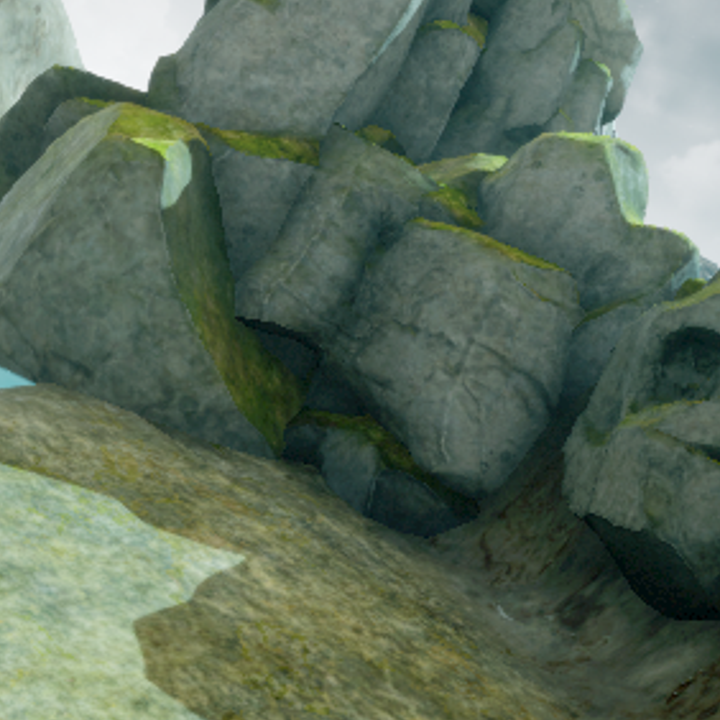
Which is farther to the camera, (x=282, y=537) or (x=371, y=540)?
(x=371, y=540)

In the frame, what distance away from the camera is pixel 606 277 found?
17.2 m

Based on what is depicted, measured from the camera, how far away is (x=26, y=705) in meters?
6.21

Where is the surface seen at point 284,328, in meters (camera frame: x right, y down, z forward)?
(-1.66, -0.63, 17.29)

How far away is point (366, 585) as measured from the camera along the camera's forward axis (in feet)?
40.6

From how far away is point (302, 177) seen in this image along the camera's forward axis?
18278 millimetres

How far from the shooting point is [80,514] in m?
10.1

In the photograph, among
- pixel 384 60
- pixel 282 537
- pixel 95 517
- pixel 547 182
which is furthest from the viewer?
pixel 384 60

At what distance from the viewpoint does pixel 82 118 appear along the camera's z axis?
61.3 ft

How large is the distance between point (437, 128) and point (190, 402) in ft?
35.0

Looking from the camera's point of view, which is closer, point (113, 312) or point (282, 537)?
point (282, 537)

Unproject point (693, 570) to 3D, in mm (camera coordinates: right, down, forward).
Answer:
(4604, 2982, 11692)

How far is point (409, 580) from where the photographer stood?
1356cm

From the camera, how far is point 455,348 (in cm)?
1615

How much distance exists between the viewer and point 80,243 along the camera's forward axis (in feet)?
50.5

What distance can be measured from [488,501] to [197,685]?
976 centimetres

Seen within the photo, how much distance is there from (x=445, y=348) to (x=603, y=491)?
4511 mm

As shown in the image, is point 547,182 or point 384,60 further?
point 384,60

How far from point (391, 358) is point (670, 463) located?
21.2ft

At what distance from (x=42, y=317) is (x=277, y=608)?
8302 mm

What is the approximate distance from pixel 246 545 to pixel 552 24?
18.2 metres

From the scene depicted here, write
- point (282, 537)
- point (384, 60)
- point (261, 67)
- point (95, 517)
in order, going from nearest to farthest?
1. point (95, 517)
2. point (282, 537)
3. point (261, 67)
4. point (384, 60)

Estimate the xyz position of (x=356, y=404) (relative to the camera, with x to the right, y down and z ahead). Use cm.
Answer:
(-16, 105, 1832)
